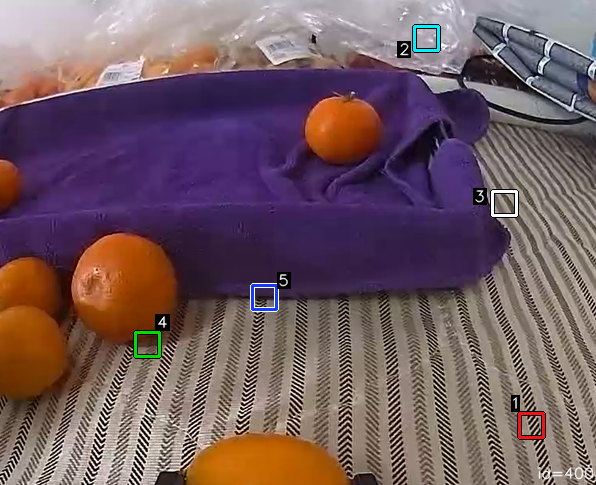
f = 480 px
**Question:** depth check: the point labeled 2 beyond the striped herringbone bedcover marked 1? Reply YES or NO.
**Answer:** YES.

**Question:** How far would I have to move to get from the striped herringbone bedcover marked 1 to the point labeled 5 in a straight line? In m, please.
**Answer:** Around 0.110m.

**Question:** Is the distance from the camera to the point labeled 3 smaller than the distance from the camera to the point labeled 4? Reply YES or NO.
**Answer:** NO.

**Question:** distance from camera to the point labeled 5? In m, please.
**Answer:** Around 0.188m.

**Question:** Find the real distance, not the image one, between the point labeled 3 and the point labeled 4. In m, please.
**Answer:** Around 0.198m.

